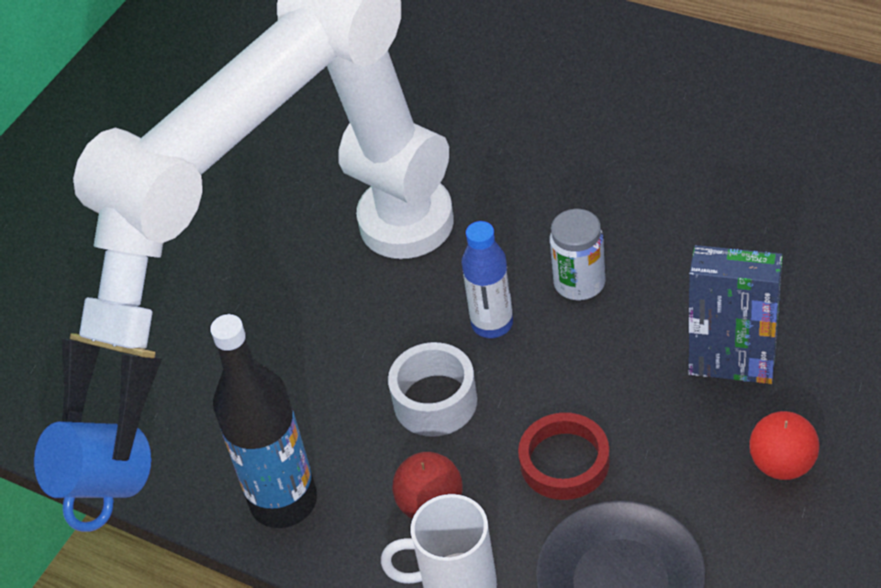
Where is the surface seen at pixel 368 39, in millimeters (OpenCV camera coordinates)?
(-76, -267, 1746)

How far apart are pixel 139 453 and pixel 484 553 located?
377mm

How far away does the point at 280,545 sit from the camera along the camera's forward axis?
1.79 m

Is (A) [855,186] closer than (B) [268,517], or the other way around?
(B) [268,517]

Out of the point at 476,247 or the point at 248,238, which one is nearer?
the point at 476,247

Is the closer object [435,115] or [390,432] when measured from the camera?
[390,432]

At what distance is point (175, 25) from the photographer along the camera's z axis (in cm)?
237.1

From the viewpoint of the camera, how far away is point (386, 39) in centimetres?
177.5

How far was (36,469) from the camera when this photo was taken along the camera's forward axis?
1720 millimetres

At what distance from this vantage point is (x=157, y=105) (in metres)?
2.27

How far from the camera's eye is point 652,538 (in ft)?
5.70

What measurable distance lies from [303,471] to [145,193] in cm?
33.9

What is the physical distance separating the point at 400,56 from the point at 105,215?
68.3 cm

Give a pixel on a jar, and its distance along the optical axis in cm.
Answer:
(577,254), 189.9 cm

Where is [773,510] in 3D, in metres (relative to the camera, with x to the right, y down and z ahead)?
(0.350, 0.227, 1.752)

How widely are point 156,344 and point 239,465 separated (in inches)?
12.58

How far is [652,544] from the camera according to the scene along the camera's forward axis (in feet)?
5.69

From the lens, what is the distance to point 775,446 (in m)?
1.73
